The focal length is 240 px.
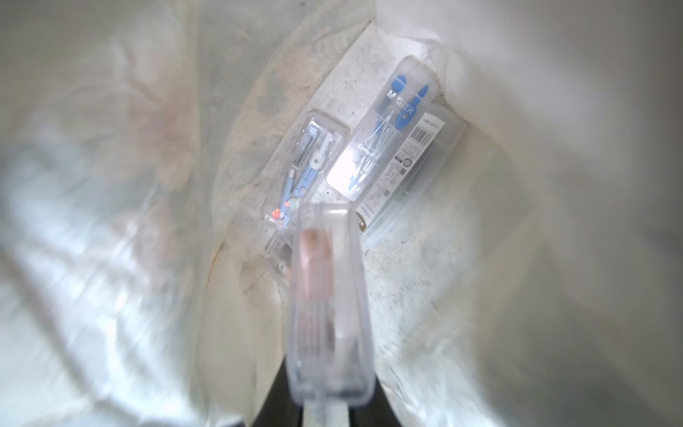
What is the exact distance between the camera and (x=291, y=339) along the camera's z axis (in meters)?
0.058

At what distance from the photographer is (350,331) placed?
0.185 feet

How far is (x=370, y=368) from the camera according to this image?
0.068 m

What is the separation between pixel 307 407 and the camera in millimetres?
57

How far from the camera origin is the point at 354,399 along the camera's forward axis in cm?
6.0

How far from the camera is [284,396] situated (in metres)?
0.065

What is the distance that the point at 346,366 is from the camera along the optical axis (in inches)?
2.41
